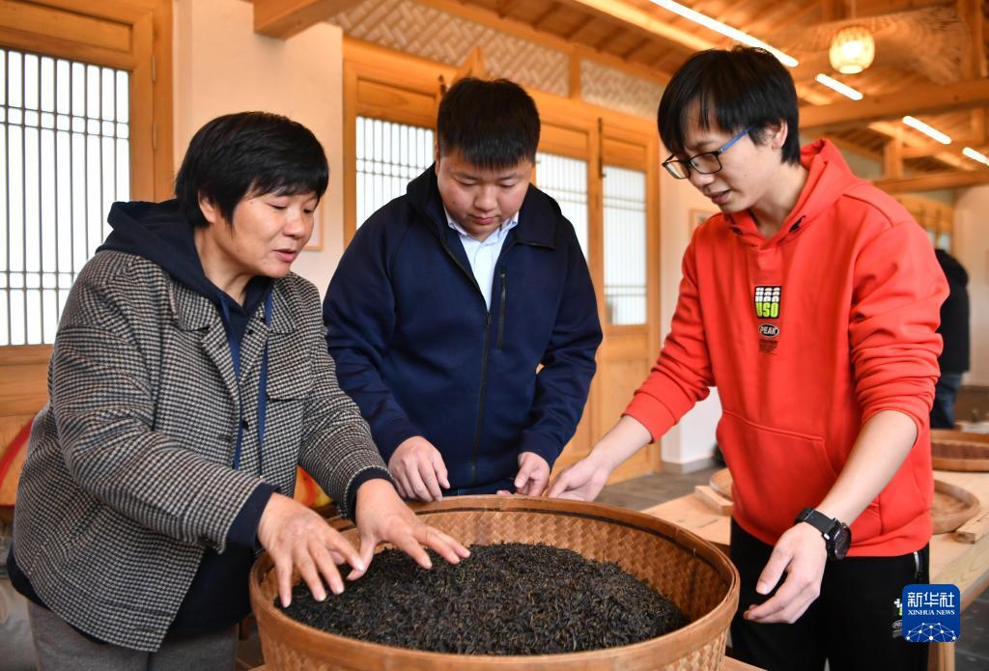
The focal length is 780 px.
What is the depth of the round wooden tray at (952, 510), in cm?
197.9
